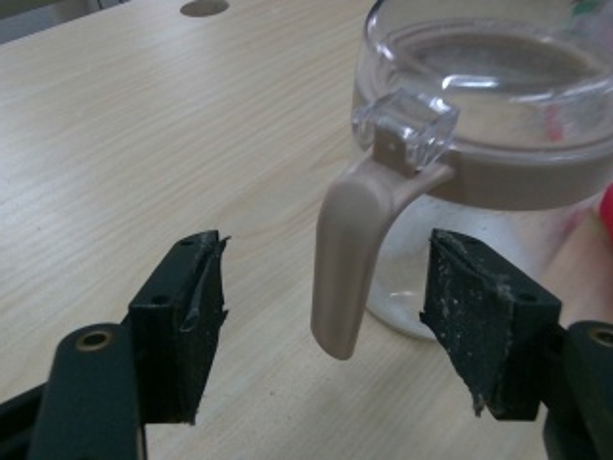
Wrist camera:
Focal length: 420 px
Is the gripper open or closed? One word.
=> Open
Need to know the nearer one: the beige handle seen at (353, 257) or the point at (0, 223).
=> The beige handle seen at (353, 257).
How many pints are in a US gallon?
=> Eight pints
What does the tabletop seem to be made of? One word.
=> Wood
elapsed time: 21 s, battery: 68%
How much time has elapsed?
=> 21 seconds have elapsed.
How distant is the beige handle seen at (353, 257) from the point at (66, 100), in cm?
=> 29.0 centimetres.
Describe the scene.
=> A black two-fingered gripper reaches toward a clear container with a beige handle, which sits between its jaws. The container stands on a light, wood-grained table. Part of something red shows at the right edge.
